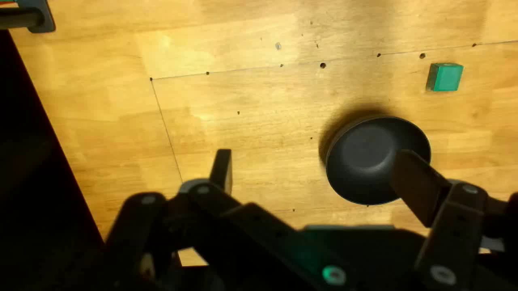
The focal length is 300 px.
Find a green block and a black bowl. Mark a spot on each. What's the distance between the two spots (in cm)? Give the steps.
Green block: at (447, 78), depth ≈ 47.0 cm
Black bowl: at (366, 147), depth ≈ 52.3 cm
Gap in the image plane ≈ 15.5 cm
Depth gap = 52.3 - 47.0 = 5.3 cm
Straight-line distance = √(gap in the image plane² + depth gap²) = √(15.5² + 5.3²) = 16.4 cm
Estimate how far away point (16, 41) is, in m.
0.51
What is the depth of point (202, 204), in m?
0.10
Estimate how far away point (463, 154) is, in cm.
53.3
